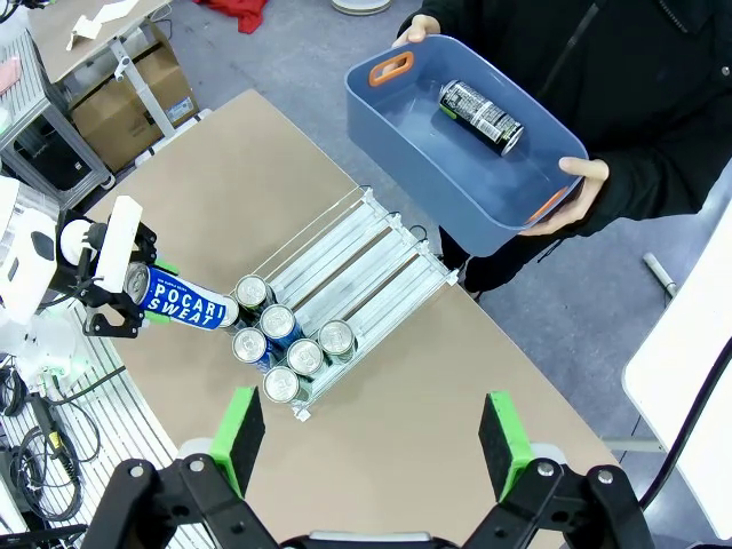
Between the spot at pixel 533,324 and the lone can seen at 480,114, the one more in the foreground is the lone can seen at 480,114.
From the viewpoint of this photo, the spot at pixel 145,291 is 16 inches away.
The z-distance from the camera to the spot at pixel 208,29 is 87 inches.
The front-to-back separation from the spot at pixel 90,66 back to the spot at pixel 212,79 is 17 inches.
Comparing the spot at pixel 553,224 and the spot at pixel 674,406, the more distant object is the spot at pixel 674,406.
